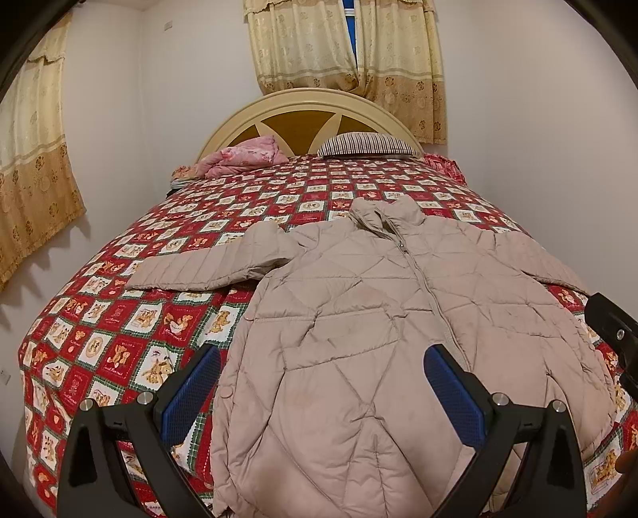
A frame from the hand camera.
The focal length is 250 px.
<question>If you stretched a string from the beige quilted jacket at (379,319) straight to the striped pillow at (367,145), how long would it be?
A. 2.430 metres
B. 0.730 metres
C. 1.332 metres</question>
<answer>C</answer>
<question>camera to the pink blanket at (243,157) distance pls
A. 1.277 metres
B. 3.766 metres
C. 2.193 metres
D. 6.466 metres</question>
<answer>A</answer>
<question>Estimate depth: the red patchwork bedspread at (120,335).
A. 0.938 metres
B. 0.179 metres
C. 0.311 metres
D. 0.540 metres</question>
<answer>C</answer>
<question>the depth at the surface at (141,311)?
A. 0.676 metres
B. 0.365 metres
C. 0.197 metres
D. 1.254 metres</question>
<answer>B</answer>
